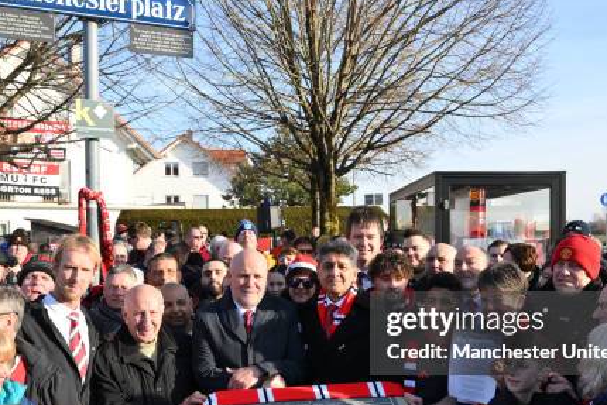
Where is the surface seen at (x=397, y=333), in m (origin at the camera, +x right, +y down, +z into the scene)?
(0.58, 0.81, 4.24)

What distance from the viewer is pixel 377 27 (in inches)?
556

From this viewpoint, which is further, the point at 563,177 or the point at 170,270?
the point at 563,177

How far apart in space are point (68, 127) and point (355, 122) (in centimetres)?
587

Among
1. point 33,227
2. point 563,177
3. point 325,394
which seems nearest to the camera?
point 325,394

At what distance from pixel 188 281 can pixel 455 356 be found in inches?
158

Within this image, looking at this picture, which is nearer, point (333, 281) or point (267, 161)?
point (333, 281)

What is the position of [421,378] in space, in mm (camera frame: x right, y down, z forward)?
(690, 1033, 4028)

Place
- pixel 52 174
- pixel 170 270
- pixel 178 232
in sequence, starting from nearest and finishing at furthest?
pixel 170 270 < pixel 178 232 < pixel 52 174

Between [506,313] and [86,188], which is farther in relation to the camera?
[86,188]

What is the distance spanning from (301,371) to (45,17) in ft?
12.7

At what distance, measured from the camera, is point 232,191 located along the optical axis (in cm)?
4962

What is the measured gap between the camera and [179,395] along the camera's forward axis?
12.9 ft

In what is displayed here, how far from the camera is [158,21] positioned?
6.46 metres

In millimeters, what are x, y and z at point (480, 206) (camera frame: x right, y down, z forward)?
(2660, 67, 10484)

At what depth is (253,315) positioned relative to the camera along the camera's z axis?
163 inches

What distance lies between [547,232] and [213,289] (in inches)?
242

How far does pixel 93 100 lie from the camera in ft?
19.9

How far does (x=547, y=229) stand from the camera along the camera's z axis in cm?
1029

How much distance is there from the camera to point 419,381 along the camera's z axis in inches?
158

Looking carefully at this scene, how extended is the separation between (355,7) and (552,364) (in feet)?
36.9

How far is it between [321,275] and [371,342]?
0.54m

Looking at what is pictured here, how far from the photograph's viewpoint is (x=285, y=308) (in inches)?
168
